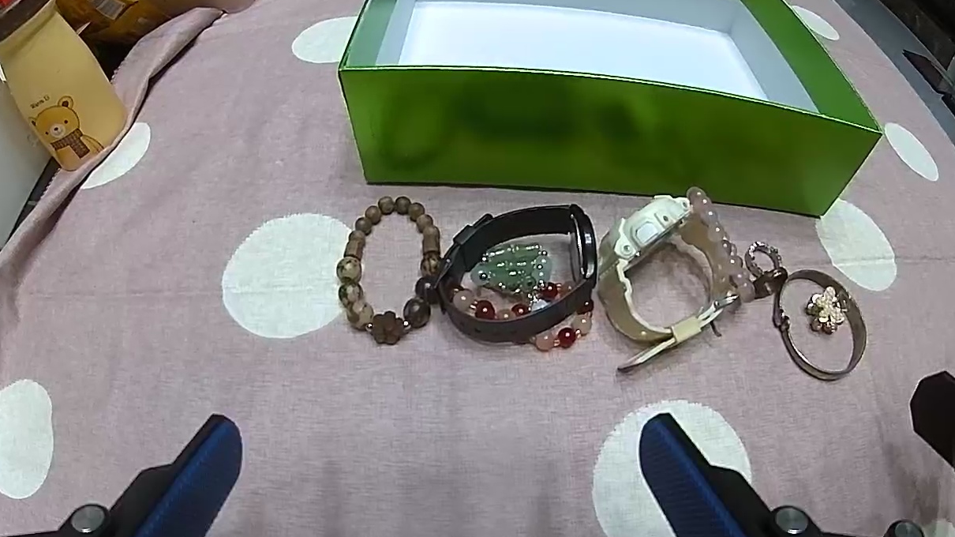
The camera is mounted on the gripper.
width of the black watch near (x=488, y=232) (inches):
2.6
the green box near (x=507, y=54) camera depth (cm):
30.3
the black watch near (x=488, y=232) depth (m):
0.213
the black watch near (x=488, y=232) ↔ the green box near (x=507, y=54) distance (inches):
6.4
